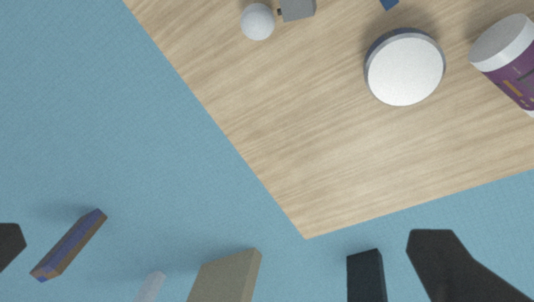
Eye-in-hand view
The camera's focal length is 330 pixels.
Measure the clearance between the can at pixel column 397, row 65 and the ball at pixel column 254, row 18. 11.1 centimeters
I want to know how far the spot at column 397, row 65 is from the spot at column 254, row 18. 16.4 centimeters
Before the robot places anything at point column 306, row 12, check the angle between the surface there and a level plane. 0°
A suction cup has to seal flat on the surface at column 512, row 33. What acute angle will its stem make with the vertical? 90°
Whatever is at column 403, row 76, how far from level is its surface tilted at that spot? 0°
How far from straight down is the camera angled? 34°
